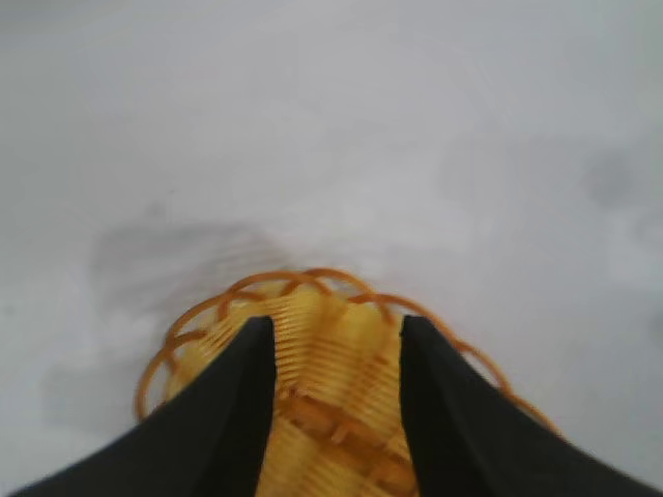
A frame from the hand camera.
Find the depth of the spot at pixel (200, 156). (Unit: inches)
10.5
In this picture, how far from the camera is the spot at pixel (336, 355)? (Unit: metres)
0.233
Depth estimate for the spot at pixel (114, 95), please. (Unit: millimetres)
271
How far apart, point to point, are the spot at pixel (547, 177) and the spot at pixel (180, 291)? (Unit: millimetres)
193
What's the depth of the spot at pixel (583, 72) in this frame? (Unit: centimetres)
29.5
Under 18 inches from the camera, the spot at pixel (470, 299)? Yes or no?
yes
